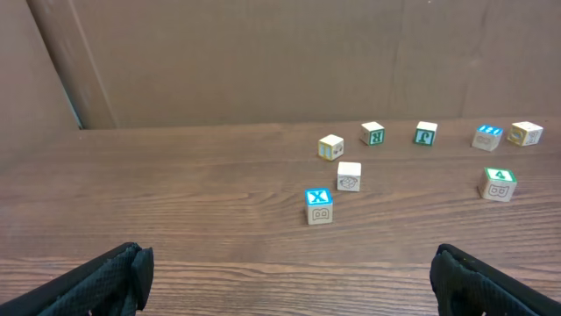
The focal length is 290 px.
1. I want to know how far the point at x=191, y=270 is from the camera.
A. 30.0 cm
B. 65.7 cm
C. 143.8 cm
A
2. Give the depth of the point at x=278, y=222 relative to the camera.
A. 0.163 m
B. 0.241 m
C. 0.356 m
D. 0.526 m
C
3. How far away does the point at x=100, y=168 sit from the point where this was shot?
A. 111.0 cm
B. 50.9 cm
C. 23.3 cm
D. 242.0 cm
B
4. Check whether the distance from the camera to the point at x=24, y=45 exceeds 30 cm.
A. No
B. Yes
B
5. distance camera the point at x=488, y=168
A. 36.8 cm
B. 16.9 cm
A
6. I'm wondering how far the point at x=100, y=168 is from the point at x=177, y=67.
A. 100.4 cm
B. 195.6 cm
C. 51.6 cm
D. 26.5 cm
D
